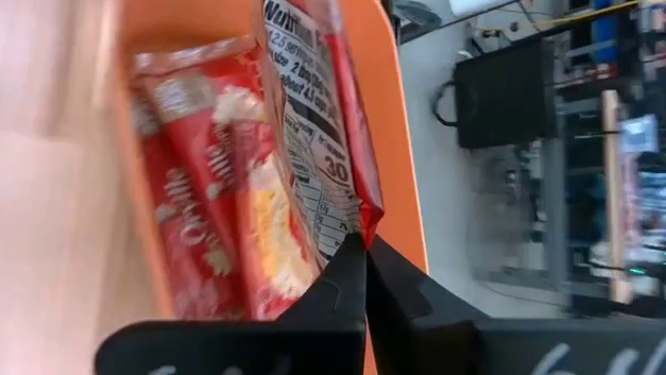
Q1. Estimate depth: the surface at [634, 191].
A1. 6.6 ft.

Q2. In three-dimensional space, how far apart are the surface at [414, 289] and the surface at [472, 137]?
A2. 7.3 ft.

Q3. From where this photo was taken, how far away is the surface at [414, 289]?
A3. 0.2 ft.

Q4. At what distance from the camera does the surface at [68, 44] appear?
A4. 0.7 ft.

